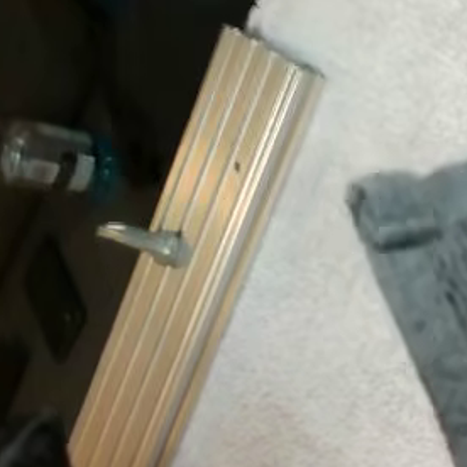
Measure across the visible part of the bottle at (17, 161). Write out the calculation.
True span: about 6.8 cm
Edge pixels: (14, 184), (23, 120)
Span in the image = sqrt((23 - 14)^2 + (184 - 120)^2) = 65 px
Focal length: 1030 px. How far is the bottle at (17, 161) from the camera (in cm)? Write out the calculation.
Distance = focal length * true span / span in the image = 1030 * 6.8 / 65 = 107.8 cm
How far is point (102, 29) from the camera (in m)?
1.026
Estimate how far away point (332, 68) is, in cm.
48.0
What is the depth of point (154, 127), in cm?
92.4
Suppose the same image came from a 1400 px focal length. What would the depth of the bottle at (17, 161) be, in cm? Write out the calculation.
Distance = focal length * true span / span in the image = 1400 * 6.8 / 65 = 146.5 cm
